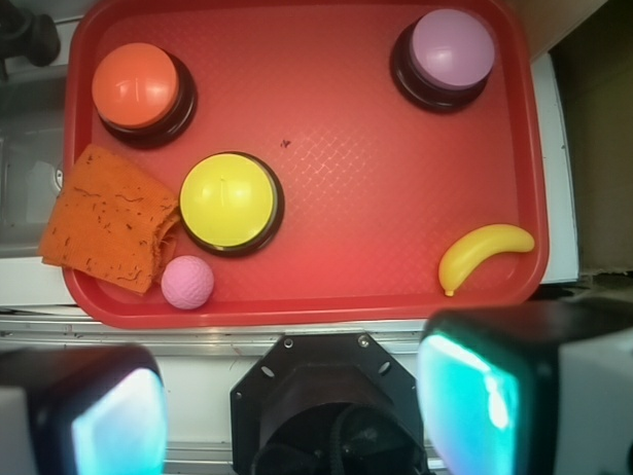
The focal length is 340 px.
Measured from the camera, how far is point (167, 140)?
0.931 feet

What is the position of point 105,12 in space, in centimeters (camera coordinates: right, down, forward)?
(-18.9, -20.4, 27.7)

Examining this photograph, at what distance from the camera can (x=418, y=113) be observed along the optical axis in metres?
0.30

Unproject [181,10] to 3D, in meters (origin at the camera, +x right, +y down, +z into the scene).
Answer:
(-0.122, -0.208, 0.292)

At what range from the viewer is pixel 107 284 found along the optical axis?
0.26 meters

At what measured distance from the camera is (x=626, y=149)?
269mm

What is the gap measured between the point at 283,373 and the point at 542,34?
351 mm

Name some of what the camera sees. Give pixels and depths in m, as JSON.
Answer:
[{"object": "pink button", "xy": [447, 57], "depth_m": 0.268}, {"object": "yellow-topped button", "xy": [232, 202], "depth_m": 0.248}, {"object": "small pink dimpled ball", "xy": [188, 281], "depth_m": 0.246}, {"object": "orange-topped button", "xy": [139, 88], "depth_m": 0.249}, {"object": "small yellow banana", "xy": [484, 253], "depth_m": 0.273}, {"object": "orange cloth", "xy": [107, 219], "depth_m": 0.244}]

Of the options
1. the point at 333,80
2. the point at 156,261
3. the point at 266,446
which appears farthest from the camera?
the point at 333,80

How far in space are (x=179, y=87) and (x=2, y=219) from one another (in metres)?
0.21

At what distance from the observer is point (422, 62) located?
10.56 inches

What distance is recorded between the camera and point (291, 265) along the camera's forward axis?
283 millimetres

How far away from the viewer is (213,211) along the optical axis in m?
0.25

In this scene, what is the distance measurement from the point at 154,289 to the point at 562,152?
1.253 feet

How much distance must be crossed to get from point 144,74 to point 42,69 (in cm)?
13.4

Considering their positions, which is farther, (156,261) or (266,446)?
(156,261)

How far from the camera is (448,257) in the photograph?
0.28 m
